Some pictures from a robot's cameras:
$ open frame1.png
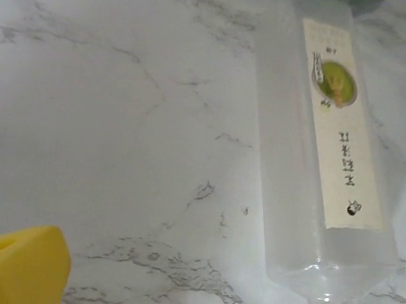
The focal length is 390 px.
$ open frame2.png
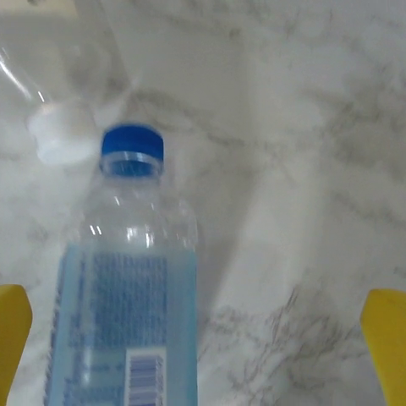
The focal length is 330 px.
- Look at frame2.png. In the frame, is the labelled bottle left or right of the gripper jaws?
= left
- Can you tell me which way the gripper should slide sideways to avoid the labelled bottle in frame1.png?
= left
